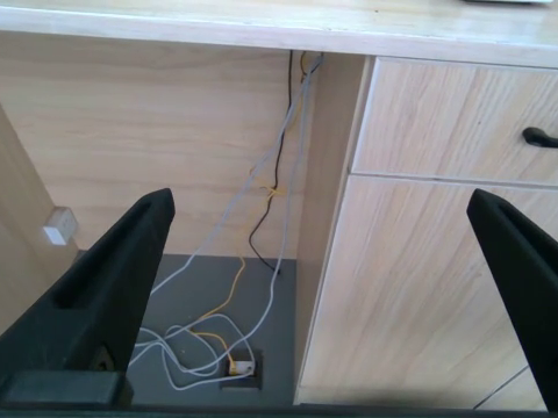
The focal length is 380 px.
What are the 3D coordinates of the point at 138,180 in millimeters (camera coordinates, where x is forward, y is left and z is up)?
(1143, 397, 79)

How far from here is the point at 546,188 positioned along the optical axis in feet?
1.345

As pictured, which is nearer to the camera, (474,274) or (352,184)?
(352,184)

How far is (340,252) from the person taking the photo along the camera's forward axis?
0.511m

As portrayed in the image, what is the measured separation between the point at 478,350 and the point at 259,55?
735 millimetres

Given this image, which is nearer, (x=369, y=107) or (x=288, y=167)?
(x=369, y=107)

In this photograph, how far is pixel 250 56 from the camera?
858 millimetres

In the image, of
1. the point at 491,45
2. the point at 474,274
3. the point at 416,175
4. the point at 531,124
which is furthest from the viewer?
the point at 474,274

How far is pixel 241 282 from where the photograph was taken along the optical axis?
4.255 feet

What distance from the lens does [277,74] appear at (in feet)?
2.889

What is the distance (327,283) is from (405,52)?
1.138ft

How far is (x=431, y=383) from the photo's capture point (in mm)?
836

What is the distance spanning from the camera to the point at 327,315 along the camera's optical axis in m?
0.636

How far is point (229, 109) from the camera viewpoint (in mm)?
953

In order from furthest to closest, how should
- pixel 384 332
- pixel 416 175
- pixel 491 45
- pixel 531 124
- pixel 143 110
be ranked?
pixel 143 110 → pixel 384 332 → pixel 416 175 → pixel 531 124 → pixel 491 45

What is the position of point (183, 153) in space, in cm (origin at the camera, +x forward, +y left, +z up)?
(106.2, 25.2, 14.4)

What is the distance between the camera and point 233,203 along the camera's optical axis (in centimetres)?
118.3

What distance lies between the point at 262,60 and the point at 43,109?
22.11 inches

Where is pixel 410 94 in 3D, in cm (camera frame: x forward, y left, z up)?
(34.0, -11.5, 9.9)

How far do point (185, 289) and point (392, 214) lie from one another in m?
0.975

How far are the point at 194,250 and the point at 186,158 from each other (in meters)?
0.404

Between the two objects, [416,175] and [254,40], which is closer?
[254,40]

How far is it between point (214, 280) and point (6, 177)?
635mm
